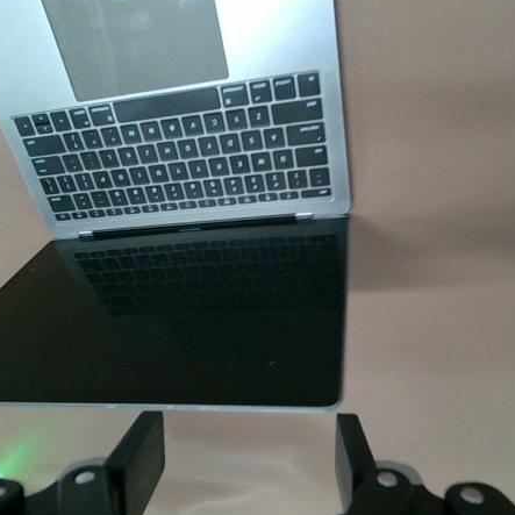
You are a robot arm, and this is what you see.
Verify: width of the keyboard @ (236, 143) > 0.08 meters? Reply YES or NO.
YES
